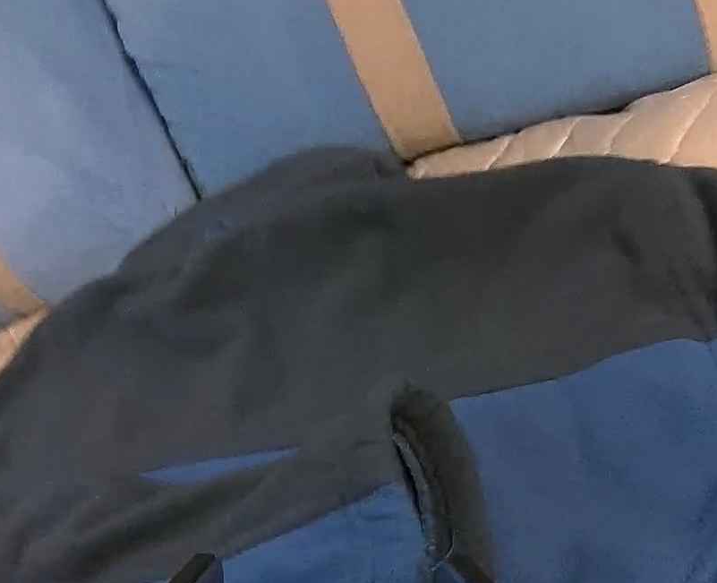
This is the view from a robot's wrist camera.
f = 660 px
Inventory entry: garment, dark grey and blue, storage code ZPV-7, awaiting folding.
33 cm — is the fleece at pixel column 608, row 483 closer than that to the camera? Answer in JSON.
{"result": true}
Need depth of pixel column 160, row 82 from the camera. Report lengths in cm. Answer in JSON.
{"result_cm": 42.8}
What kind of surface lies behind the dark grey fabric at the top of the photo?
Blue fabric with tan bands
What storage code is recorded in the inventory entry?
ZPV-7
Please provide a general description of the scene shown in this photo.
A dark grey garment or piece of soft fabric is spread across the middle of the view, with areas of bright blue fabric below it. Behind it is a lighter blue fabric surface with tan bands, and a pale quilted material is visible beside it. The tips of dark gripper fingers appear at the bottom edge.
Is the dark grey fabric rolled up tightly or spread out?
Spread out, with some creases
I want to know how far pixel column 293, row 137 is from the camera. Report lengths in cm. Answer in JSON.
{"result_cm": 42.5}
